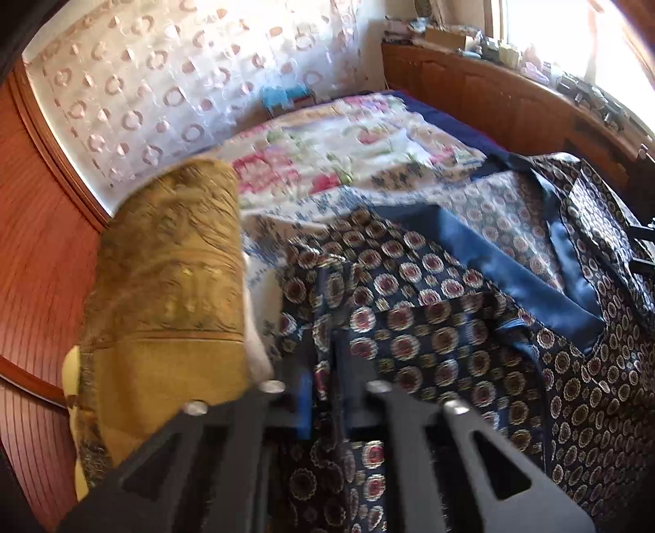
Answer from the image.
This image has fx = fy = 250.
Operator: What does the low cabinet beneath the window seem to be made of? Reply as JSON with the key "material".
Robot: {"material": "wood"}
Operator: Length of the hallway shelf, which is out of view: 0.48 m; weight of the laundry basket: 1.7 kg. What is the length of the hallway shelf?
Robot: The hallway shelf is 0.48 m long.
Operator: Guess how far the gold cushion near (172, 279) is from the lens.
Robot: 10.3 centimeters.
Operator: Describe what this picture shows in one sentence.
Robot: A black gripper reaches over a bed holding a dark patterned garment with blue trim, with a gold embroidered cushion on the left and a cluttered cabinet by a bright window behind.
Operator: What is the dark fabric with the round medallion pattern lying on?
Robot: on the bed
